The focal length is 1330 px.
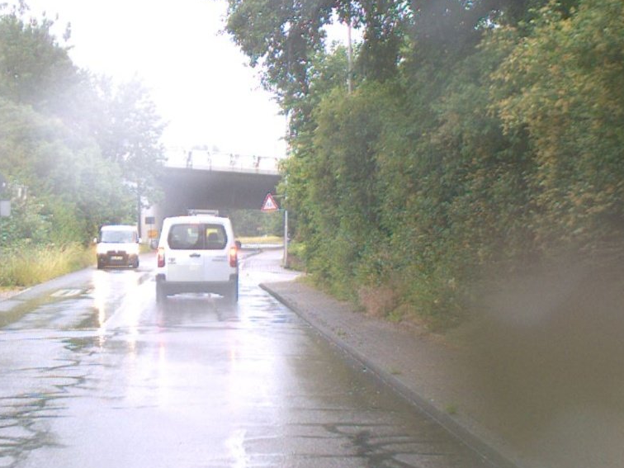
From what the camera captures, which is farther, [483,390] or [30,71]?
[30,71]

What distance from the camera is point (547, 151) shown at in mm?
14206

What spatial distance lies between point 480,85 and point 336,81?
1266 centimetres

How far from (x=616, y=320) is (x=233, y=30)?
37.9 feet

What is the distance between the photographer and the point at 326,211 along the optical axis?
31494mm

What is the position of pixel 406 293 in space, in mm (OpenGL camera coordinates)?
(1460, -882, -20857)

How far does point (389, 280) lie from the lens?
21439 millimetres

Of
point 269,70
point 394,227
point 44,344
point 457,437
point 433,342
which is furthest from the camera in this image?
point 394,227

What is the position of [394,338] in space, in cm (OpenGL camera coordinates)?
(109, -132, -1763)

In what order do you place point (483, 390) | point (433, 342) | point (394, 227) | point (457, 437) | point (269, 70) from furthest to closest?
point (394, 227)
point (269, 70)
point (433, 342)
point (483, 390)
point (457, 437)

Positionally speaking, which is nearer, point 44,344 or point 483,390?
point 483,390

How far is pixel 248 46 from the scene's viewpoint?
74.3 feet

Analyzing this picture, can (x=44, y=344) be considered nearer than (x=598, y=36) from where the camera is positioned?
No

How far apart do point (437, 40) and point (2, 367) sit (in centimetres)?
922

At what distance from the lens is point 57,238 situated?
2066 inches

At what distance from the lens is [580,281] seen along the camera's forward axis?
526 inches

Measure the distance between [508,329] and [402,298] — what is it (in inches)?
260

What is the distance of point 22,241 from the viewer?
146ft

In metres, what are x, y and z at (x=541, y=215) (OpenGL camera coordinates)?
(2.57, 0.20, -15.15)

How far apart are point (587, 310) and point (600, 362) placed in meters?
2.36

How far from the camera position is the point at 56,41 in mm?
77666

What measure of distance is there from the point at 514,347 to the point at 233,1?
35.9 feet

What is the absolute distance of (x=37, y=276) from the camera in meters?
39.7
